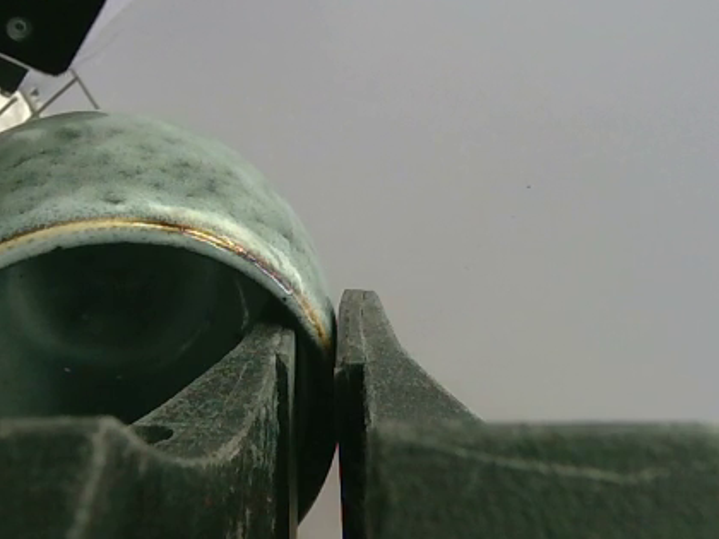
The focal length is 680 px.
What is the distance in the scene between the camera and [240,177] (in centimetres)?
13.0

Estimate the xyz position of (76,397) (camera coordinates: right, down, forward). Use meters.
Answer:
(-0.067, 0.030, 0.160)

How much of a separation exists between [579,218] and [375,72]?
274mm

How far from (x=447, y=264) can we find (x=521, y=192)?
9.6cm

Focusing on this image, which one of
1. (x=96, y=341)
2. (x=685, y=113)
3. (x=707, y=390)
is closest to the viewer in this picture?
(x=96, y=341)

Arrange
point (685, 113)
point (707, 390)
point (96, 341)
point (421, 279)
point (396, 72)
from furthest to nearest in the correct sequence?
point (396, 72) > point (421, 279) > point (685, 113) > point (707, 390) > point (96, 341)

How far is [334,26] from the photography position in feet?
2.475

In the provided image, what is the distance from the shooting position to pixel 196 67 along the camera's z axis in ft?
2.773

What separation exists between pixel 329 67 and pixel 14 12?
21.56 inches

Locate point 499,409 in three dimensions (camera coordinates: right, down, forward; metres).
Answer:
(0.120, 0.120, 0.592)

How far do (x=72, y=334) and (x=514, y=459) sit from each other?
0.149 m

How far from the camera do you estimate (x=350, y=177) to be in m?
0.708

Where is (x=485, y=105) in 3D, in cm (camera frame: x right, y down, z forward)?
(12.3, -16.1, 65.2)

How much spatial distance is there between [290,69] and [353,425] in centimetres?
74.5

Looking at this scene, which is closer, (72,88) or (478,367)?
(478,367)

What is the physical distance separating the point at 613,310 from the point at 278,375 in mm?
519

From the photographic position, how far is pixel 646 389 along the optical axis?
1.782ft

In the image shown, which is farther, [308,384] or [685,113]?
[685,113]

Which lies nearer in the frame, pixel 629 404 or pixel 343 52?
pixel 629 404

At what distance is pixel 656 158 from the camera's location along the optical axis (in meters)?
0.569

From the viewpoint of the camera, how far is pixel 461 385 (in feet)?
2.007

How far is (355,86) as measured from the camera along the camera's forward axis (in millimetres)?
727

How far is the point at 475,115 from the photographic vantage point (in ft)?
2.149
